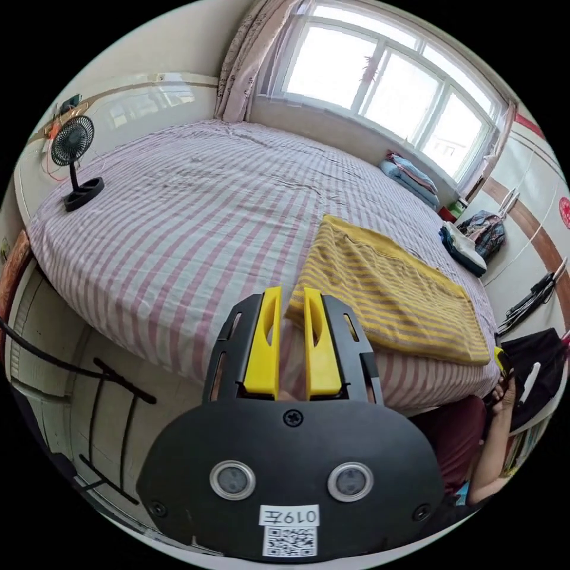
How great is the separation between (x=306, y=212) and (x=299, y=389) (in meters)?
0.475

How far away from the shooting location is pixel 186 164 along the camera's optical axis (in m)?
0.512

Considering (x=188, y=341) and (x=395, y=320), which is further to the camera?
(x=395, y=320)

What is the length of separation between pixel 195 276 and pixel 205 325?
3.51 inches

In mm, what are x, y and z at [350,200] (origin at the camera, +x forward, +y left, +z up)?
(646, -277, 384)

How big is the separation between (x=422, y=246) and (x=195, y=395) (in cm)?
135.1

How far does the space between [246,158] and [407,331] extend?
0.934 metres

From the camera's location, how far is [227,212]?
0.400m

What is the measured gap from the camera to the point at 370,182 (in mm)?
963

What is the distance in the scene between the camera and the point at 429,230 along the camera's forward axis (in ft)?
2.765

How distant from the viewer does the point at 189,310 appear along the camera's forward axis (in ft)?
0.753

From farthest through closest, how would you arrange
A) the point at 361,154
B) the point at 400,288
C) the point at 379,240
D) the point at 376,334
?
the point at 361,154 → the point at 379,240 → the point at 400,288 → the point at 376,334

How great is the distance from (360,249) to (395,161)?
2.026 metres

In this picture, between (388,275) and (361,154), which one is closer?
(388,275)

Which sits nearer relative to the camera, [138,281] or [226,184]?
[138,281]

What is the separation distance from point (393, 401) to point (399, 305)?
216 millimetres

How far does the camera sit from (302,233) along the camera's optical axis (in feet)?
1.396

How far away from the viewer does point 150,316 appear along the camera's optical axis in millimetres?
210

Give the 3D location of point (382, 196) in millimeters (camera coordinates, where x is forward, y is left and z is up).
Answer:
(847, -590, 569)

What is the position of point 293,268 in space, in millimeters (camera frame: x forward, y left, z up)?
(342, -13, 41)

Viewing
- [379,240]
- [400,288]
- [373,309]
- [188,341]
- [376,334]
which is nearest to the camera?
[188,341]

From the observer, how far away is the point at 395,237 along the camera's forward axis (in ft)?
1.852

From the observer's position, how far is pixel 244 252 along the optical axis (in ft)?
1.088
